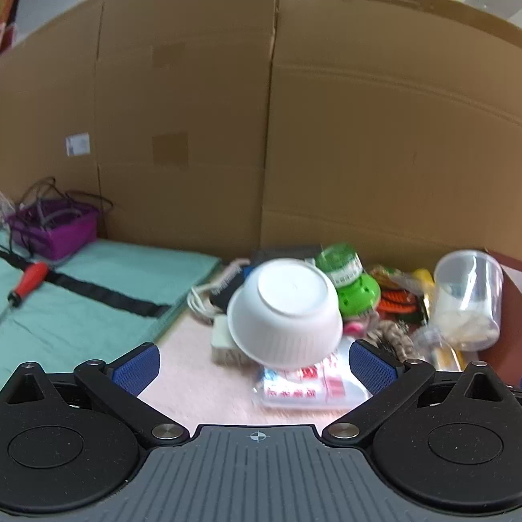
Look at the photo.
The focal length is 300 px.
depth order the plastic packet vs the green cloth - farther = the green cloth
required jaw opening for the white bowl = 4.2 inches
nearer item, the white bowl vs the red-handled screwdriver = the white bowl
